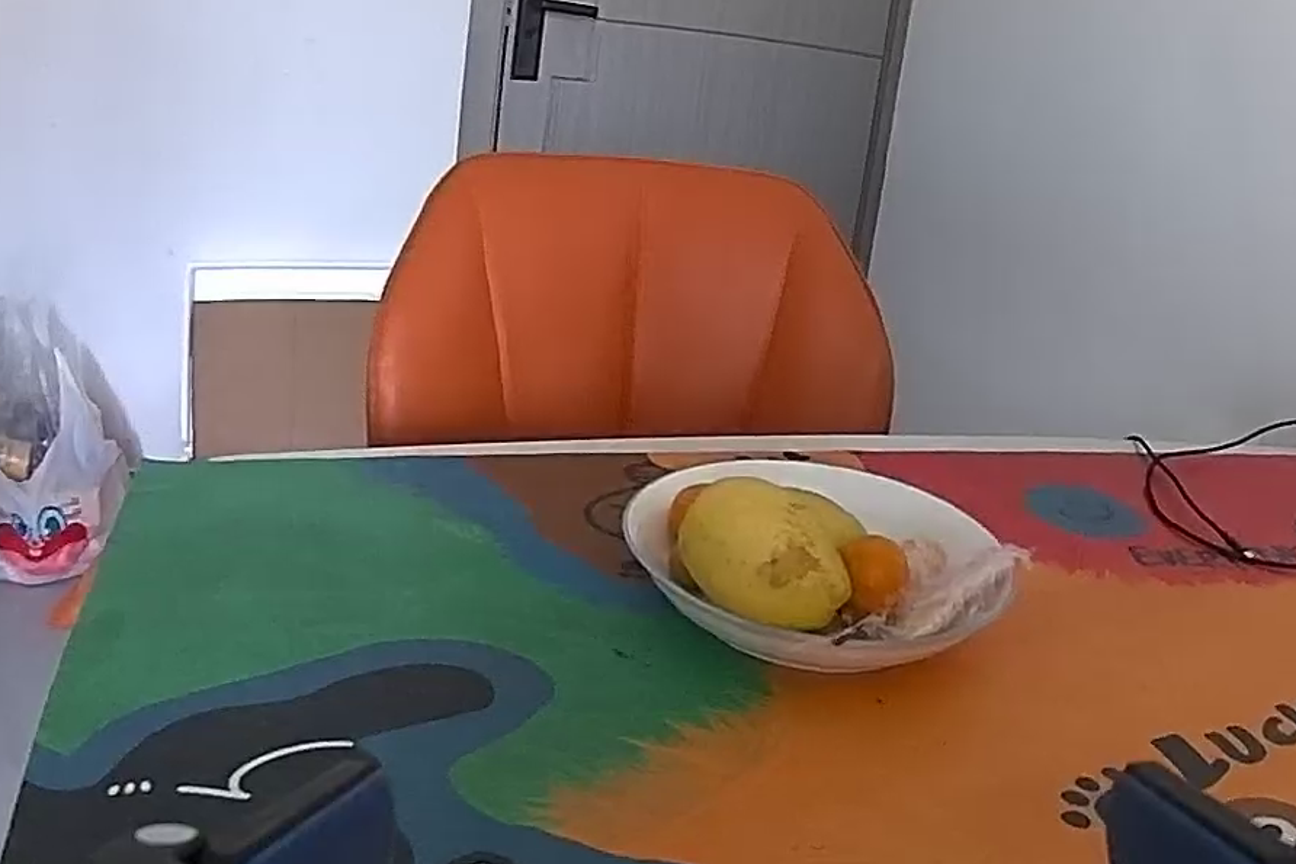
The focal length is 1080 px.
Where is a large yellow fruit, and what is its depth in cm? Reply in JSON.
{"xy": [756, 546], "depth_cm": 46.4}
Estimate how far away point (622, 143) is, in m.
2.02
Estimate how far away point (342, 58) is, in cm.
175.4
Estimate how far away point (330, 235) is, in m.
1.89
